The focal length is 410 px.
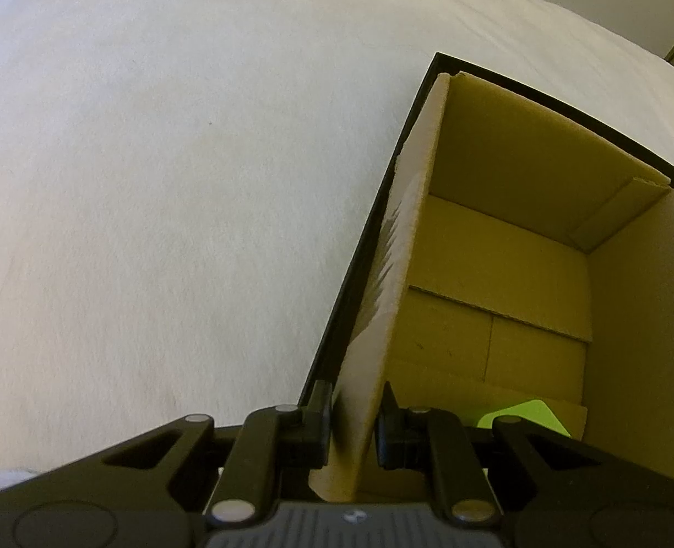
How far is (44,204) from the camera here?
0.25 metres

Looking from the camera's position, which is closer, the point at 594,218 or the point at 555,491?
the point at 555,491

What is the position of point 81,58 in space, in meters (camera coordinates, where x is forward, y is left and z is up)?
(0.313, 0.259, 0.219)

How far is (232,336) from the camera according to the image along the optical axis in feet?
0.72

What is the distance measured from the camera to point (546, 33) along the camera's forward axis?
0.37 metres

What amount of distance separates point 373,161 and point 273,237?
0.09 m

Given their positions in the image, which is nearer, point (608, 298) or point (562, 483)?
point (562, 483)

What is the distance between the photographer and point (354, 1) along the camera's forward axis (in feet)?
1.17

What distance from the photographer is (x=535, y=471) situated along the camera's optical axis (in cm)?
6.4

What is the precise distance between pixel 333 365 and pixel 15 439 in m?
0.21

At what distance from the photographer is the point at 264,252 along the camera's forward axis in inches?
9.52

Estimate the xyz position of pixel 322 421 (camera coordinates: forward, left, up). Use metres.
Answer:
(0.101, 0.004, -0.038)

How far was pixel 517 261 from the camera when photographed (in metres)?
0.24

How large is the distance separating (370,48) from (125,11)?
284mm

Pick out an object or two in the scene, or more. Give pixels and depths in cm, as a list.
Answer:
- open cardboard box [514,266]: 23.8 cm
- white bed sheet [139,172]: 26.0 cm

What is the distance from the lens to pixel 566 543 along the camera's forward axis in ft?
0.15

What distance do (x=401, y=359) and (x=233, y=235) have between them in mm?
123

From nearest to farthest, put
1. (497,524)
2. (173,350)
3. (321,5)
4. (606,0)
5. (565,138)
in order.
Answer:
(497,524) < (565,138) < (173,350) < (321,5) < (606,0)
